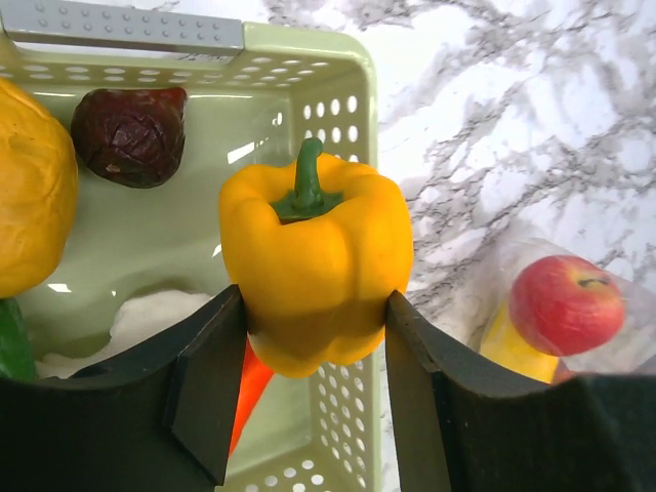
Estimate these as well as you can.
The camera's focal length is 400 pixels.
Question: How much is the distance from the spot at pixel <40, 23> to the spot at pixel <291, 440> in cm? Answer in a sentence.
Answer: Between the spot at pixel <40, 23> and the spot at pixel <291, 440>, the distance is 29.8 centimeters.

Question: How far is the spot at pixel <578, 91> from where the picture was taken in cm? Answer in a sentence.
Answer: The spot at pixel <578, 91> lies at roughly 40.9 centimeters from the camera.

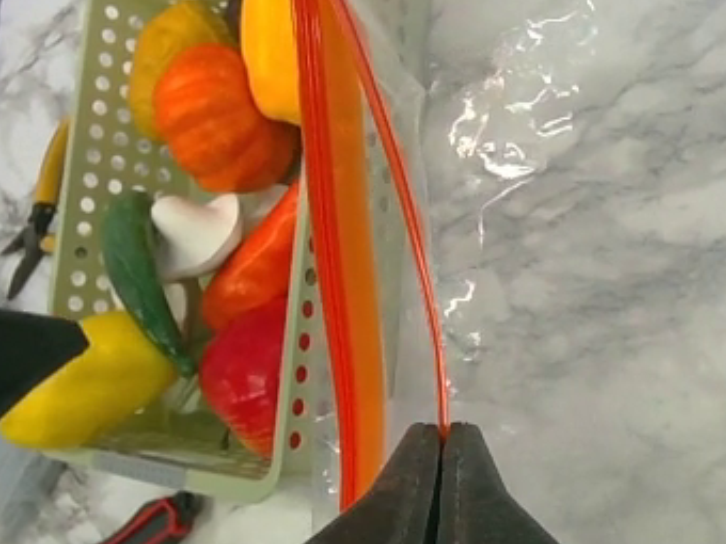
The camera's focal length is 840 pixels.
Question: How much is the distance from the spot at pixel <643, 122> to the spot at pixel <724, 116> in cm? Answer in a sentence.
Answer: Between the spot at pixel <643, 122> and the spot at pixel <724, 116>, the distance is 3.7 centimeters.

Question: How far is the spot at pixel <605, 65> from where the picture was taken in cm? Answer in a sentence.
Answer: The spot at pixel <605, 65> lies at roughly 38.4 centimeters from the camera.

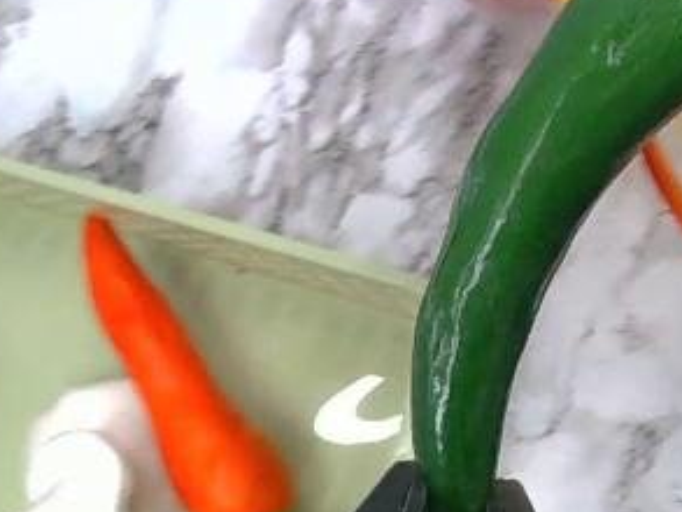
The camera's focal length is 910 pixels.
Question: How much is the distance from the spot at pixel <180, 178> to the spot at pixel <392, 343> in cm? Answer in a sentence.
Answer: Between the spot at pixel <180, 178> and the spot at pixel <392, 343>, the distance is 12.3 centimeters.

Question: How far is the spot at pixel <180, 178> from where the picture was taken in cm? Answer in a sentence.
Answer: The spot at pixel <180, 178> lies at roughly 43.4 centimeters from the camera.

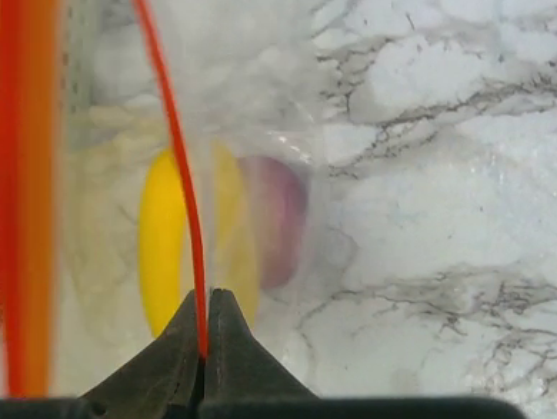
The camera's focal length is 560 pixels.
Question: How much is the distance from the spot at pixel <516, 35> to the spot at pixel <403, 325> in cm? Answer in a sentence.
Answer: Between the spot at pixel <516, 35> and the spot at pixel <403, 325>, the distance is 18.1 centimeters.

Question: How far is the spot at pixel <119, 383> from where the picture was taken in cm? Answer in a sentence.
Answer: The spot at pixel <119, 383> lies at roughly 8.2 centimeters from the camera.

